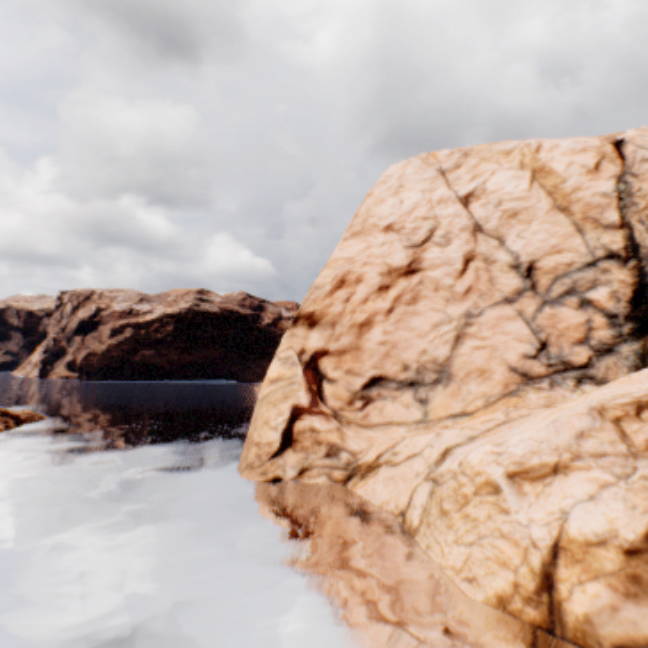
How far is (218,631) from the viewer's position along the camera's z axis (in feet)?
65.5

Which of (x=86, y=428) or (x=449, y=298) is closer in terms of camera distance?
(x=449, y=298)

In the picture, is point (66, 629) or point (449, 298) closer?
point (66, 629)

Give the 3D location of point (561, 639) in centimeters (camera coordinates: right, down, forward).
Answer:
(768, 1005, 2008)

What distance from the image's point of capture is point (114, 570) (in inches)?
955

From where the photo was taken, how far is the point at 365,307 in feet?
163

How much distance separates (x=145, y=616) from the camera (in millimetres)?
20645

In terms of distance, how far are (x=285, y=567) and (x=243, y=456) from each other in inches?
650

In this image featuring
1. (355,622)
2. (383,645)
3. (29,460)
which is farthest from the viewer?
(29,460)

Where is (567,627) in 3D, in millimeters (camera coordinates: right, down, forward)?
(7884, 9690, 20113)

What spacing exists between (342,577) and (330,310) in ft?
92.1

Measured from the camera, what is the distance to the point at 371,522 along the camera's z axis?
3063 cm

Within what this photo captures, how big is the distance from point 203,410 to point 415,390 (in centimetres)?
2959

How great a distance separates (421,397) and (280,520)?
59.0 feet

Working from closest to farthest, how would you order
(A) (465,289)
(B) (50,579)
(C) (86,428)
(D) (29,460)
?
(B) (50,579)
(D) (29,460)
(A) (465,289)
(C) (86,428)

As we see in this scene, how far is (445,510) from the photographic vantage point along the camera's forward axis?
27000 millimetres

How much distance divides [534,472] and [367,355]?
24.7m

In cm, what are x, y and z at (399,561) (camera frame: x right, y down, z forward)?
(320, 991, 2582)

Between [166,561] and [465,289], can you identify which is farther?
[465,289]

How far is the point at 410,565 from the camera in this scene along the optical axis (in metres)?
25.5

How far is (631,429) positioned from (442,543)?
9.17 metres

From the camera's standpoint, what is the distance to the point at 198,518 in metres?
30.5

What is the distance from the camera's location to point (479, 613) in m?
21.6
